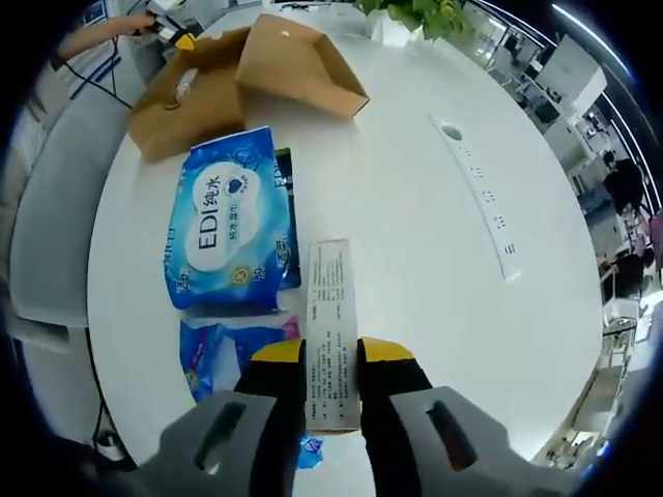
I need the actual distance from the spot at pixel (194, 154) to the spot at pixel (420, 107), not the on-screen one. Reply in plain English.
14.2 in
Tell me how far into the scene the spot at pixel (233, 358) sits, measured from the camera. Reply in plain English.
Around 4.5 in.
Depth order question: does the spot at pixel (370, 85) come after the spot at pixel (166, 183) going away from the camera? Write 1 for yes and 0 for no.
1
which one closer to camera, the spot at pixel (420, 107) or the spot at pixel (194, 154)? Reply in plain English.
Pretty sure it's the spot at pixel (194, 154).
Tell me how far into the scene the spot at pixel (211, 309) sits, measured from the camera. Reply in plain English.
That's 6.6 in.
